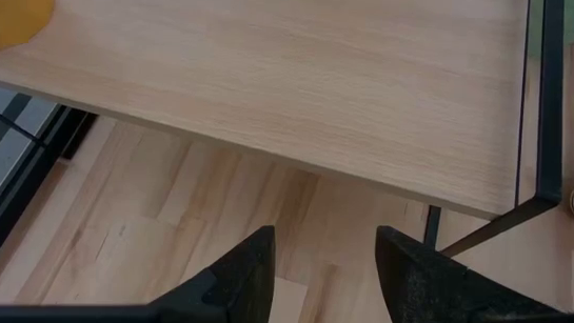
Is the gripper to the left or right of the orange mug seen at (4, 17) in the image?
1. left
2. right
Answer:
2.
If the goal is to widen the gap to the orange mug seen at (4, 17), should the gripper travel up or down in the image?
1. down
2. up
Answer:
1.
